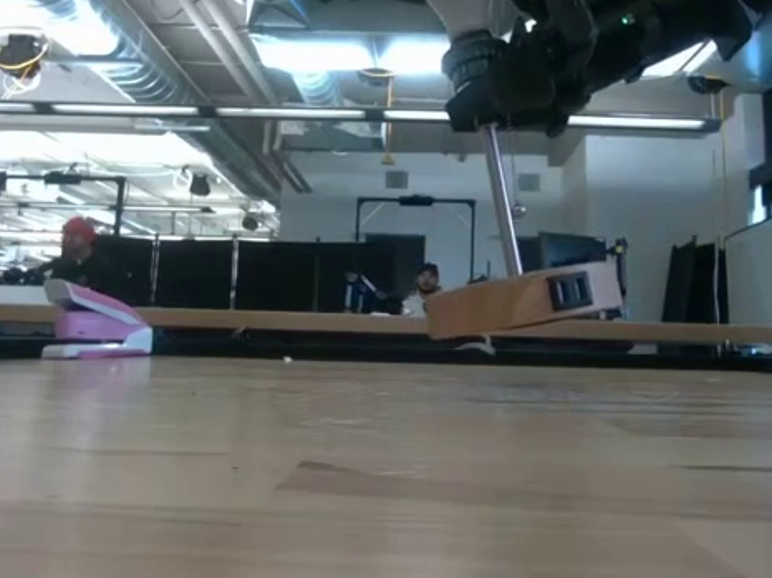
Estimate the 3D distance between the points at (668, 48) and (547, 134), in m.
0.114
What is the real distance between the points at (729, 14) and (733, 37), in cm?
1.6
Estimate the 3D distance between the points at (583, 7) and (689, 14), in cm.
10.9
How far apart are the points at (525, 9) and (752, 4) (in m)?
0.164
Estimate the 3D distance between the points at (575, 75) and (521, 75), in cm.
5.1
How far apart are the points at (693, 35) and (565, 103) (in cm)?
10.7
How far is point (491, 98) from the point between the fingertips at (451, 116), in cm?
4.2
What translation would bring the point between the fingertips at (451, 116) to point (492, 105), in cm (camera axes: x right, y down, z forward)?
2.8, 0.2, -3.2
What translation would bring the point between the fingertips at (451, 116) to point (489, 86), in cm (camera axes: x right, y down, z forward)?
2.5, -1.1, -3.3
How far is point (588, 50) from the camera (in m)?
0.321
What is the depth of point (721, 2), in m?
0.371
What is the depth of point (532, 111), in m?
0.435
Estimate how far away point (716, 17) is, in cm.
37.7
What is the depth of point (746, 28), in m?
0.373
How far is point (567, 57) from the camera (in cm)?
32.1
